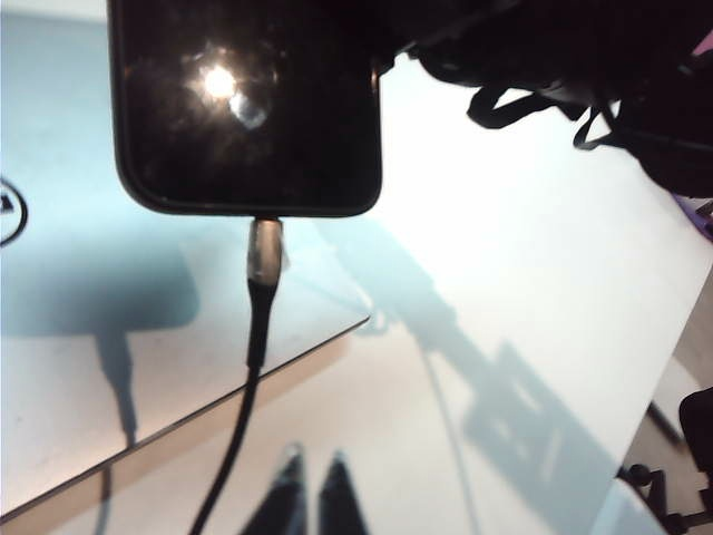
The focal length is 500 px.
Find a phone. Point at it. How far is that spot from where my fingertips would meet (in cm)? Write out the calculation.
Where the fingertips would meet: at (316, 471), depth ~ 9.5 cm
Phone: at (246, 99), depth ~ 14.2 cm
Forward = object depth - fingertip depth = 14.2 - 9.5 = 4.7 cm
Right of the fingertips ~ -2.4 cm
Down from the fingertips ~ -8.5 cm
Straight-line distance = sqrt(forward**2 + right**2 + down**2) = sqrt(4.7**2 + (-2.4)**2 + (-8.5)**2) = 10.0 cm
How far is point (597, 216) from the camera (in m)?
0.672
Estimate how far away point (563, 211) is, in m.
0.613
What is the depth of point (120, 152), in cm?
12.5
